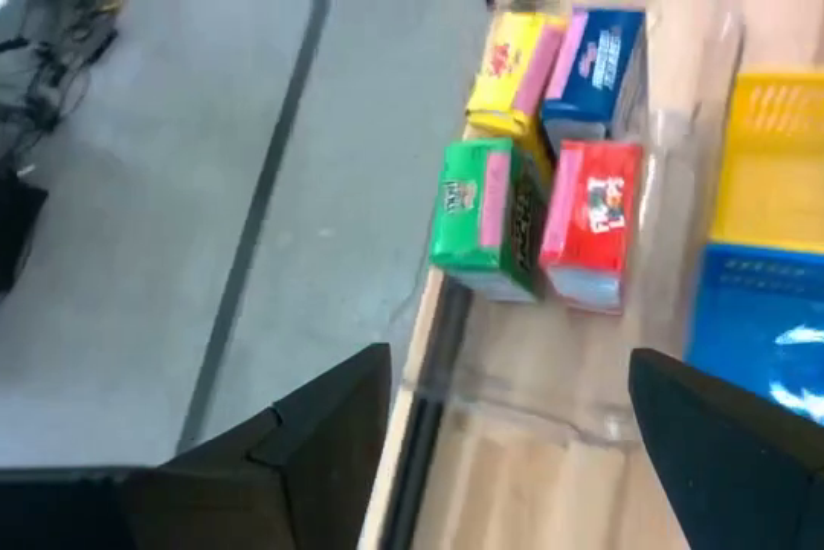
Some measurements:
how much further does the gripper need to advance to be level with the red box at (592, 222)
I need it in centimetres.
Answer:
Approx. 14.5 centimetres.
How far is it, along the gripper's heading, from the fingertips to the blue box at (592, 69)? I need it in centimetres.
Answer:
Approx. 18.7 centimetres.
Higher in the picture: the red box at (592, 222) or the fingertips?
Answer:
The red box at (592, 222).
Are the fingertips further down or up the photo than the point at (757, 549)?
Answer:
Up.
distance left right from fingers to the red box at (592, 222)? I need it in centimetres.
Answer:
Right 5.2 centimetres.
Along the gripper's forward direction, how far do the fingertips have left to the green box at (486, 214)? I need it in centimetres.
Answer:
Approx. 16.7 centimetres.
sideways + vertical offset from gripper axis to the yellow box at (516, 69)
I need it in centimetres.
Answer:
Right 1.7 centimetres, up 7.2 centimetres.
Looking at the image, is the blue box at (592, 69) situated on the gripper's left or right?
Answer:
Right.
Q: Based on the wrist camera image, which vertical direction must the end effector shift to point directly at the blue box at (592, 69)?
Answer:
Up.
